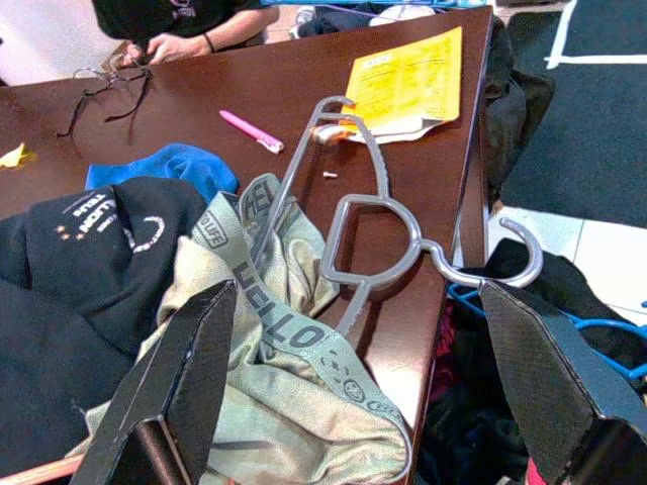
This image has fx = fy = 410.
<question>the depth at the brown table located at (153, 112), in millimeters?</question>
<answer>613 millimeters</answer>
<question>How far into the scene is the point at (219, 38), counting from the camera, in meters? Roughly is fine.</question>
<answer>0.92 meters</answer>
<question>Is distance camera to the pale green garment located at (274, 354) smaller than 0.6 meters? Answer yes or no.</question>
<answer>yes</answer>
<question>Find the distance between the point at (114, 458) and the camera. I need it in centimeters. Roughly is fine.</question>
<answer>6 centimeters</answer>
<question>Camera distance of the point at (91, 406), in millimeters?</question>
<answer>231 millimeters</answer>
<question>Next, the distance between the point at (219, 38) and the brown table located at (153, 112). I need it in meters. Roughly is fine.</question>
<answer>0.40 meters</answer>
